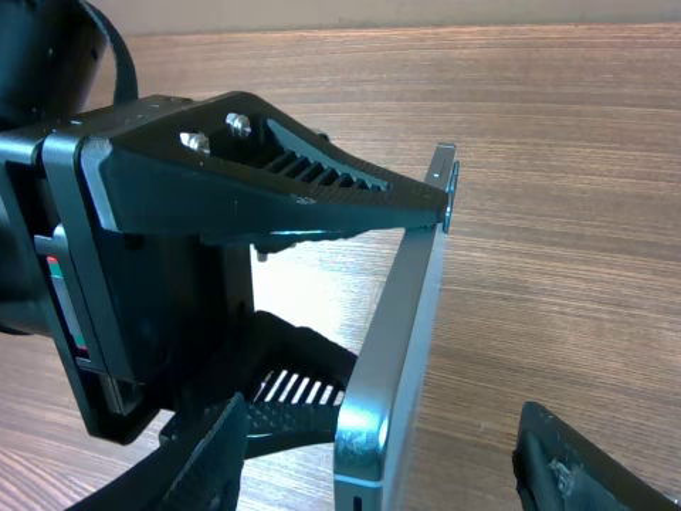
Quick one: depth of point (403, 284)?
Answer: ~3.9 inches
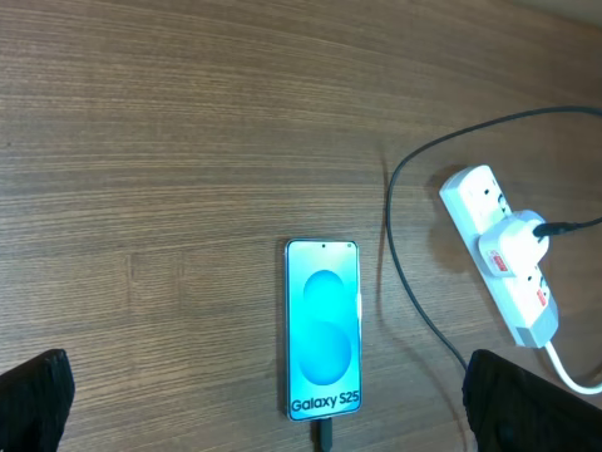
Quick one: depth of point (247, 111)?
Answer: ~13.2 inches
